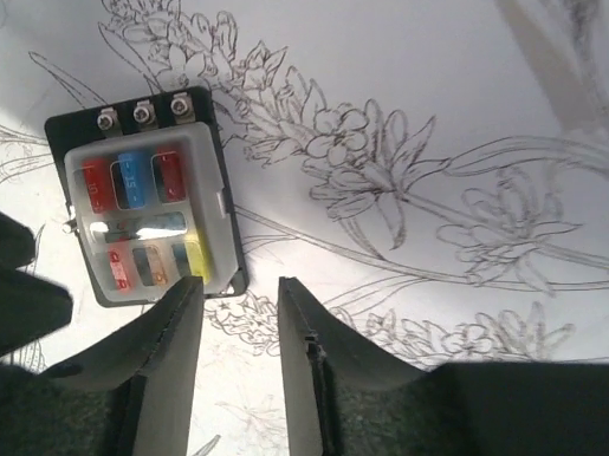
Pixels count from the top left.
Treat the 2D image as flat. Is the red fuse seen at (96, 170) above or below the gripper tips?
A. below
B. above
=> B
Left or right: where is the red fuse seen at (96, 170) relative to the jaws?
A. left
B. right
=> A
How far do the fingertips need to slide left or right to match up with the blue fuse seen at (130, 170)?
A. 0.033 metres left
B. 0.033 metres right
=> A
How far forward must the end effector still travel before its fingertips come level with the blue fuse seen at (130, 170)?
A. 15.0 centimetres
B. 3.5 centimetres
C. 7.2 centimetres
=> B
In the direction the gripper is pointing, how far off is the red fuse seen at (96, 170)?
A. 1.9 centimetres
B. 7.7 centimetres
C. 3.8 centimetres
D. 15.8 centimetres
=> C
